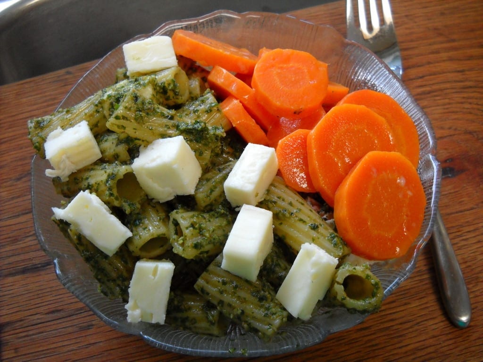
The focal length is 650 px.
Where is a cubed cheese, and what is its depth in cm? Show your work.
Location: (95, 221)
Edge pixels: (69, 203), (121, 242)
Span in pixels = √((121 − 69)² + (242 − 203)²) = 65 px
True span ≈ 2.3 cm
Depth = focal length × true span ÷ span in pixels = 650 × 2.3 ÷ 65 = 23.0 cm
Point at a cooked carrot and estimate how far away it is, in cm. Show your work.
Location: (380, 206)
Edge pixels: (371, 259), (388, 152)
Span in pixels = √((388 − 371)² + (259 − 152)²) = 108 px
True span ≈ 4.1 cm
Depth = focal length × true span ÷ span in pixels = 650 × 4.1 ÷ 108 = 24.7 cm
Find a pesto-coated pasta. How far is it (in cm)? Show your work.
Location: (109, 101)
Edge pixels: (28, 135), (186, 77)
Span in pixels = √((186 − 28)² + (135 − 77)²) = 168 px
True span ≈ 6.6 cm
Depth = focal length × true span ÷ span in pixels = 650 × 6.6 ÷ 168 = 25.5 cm
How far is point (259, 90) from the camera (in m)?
0.26
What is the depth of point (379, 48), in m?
0.31
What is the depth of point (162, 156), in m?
0.23
